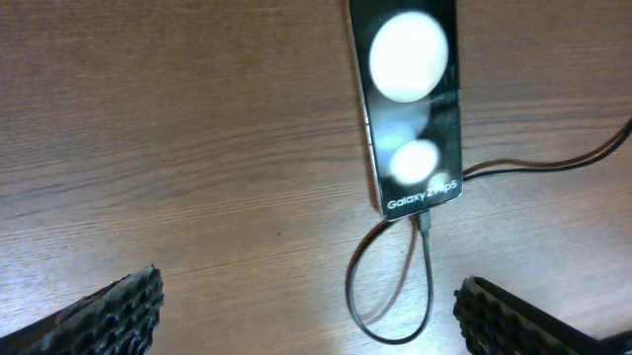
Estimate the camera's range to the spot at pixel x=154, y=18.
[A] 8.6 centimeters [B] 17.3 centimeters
[B] 17.3 centimeters
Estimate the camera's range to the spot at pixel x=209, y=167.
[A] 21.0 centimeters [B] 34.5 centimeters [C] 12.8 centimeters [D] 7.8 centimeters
[A] 21.0 centimeters
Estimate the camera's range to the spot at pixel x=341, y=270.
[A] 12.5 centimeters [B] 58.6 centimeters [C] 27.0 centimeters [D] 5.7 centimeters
[C] 27.0 centimeters
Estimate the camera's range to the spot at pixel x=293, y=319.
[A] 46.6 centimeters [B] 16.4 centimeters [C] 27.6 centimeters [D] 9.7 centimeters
[C] 27.6 centimeters
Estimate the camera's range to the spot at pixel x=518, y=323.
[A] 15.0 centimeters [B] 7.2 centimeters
[B] 7.2 centimeters
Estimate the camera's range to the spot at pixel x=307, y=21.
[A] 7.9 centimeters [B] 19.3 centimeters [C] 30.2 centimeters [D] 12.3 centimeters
[B] 19.3 centimeters
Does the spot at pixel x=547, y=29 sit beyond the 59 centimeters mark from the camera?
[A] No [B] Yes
[A] No
